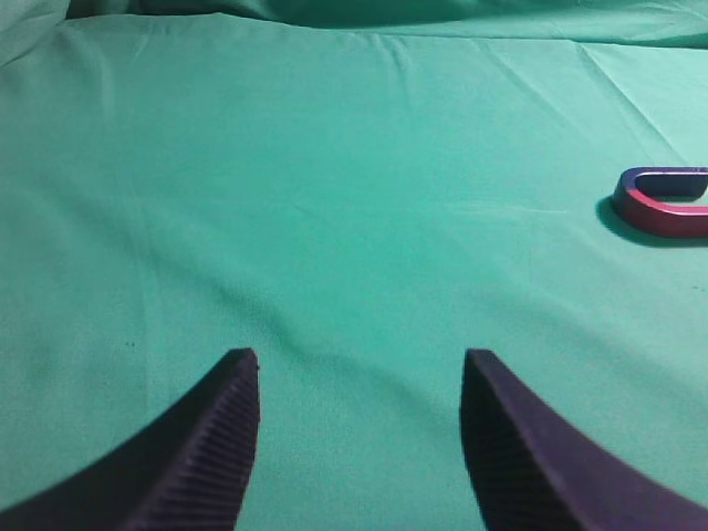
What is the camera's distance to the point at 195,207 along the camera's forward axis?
33.1 cm

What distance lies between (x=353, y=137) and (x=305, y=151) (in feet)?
0.13

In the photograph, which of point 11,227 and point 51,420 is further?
point 11,227

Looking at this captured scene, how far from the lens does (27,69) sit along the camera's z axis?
0.47m

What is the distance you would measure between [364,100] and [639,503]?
41.8cm

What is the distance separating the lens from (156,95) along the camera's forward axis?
1.445 ft

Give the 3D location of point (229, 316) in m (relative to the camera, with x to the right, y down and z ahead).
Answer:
(-0.061, 0.034, 0.265)

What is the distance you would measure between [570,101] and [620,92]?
0.175 feet

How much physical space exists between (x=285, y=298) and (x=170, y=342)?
58 mm

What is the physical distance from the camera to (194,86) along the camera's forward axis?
457mm

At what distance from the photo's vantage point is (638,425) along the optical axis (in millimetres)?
230

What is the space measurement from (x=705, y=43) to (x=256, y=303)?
0.60m

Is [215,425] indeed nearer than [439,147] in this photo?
Yes

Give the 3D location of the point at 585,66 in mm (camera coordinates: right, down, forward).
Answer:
(222, -173, 525)

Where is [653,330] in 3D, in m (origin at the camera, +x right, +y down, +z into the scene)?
(0.148, 0.041, 0.272)

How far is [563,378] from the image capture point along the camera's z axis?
246 mm

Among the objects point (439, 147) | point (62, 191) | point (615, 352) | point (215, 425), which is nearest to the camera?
point (215, 425)

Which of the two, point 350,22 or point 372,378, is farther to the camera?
point 350,22

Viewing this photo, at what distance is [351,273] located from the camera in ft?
0.96

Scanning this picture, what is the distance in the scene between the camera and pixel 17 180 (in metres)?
0.34

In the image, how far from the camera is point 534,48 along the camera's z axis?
557 mm

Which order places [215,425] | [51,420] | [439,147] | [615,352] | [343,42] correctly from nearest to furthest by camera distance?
[215,425] → [51,420] → [615,352] → [439,147] → [343,42]

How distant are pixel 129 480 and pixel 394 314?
206mm
